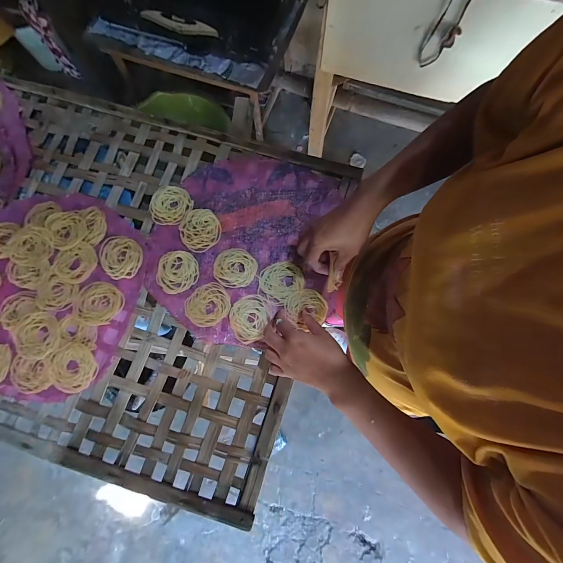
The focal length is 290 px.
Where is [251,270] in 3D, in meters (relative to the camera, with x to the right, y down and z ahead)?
(-0.049, -0.018, 0.488)

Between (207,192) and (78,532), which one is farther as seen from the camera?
(78,532)

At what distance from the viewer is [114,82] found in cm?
146.5

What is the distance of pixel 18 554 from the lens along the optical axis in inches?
47.45

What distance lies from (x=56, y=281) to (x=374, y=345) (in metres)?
0.53

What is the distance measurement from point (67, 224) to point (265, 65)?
101.1 cm

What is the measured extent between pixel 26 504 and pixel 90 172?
1.56 meters

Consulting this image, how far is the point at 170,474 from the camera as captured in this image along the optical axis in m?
0.43

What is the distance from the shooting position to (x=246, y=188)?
52.3 centimetres

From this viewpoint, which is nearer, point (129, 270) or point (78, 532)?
point (129, 270)

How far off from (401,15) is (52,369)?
1026mm

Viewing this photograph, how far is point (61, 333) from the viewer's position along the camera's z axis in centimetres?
47.5

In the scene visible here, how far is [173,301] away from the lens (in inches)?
18.95

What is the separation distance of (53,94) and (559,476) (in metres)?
0.87

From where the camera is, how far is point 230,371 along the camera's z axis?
46.6cm

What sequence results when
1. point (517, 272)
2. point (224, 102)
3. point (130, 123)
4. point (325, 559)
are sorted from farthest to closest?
1. point (224, 102)
2. point (325, 559)
3. point (130, 123)
4. point (517, 272)

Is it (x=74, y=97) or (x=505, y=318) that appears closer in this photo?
(x=505, y=318)

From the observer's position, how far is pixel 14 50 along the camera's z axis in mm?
1748

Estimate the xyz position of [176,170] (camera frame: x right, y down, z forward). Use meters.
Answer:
(-0.202, -0.214, 0.564)

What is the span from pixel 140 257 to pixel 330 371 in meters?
0.36

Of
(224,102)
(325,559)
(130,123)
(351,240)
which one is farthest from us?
(224,102)

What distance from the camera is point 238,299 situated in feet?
1.58

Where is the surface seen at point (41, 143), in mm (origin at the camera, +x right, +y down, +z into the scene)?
(-457, -263, 558)
